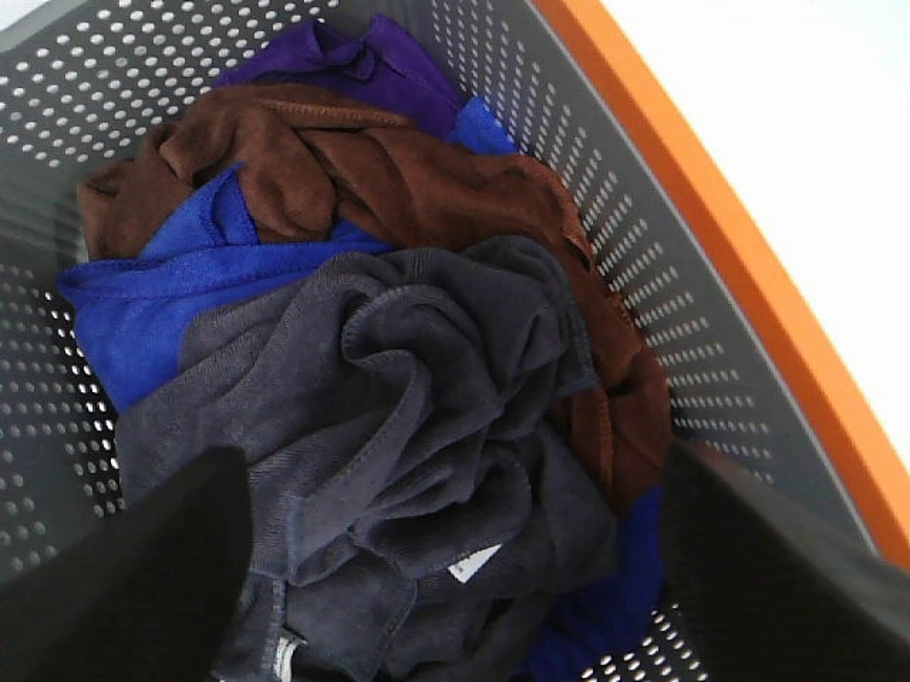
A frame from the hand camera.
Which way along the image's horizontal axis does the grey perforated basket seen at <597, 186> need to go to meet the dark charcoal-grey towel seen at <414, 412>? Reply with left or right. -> Left
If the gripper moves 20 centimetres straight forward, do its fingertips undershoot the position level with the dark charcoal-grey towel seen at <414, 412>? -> No
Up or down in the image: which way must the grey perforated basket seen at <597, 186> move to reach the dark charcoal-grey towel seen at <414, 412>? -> Down
